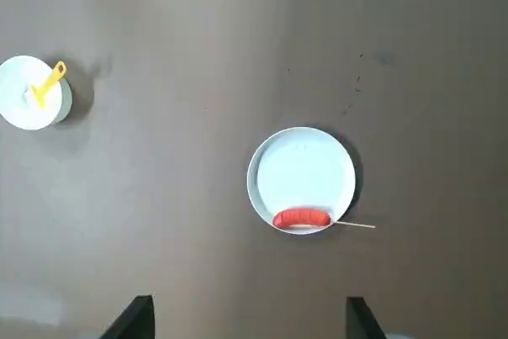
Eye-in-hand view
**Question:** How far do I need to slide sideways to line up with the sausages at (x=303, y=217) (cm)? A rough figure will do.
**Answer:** Right 6 cm

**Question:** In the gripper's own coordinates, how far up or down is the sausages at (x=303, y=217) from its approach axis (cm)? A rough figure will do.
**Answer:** Down 4 cm

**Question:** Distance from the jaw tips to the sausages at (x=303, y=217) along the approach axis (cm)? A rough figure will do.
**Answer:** Approximately 39 cm

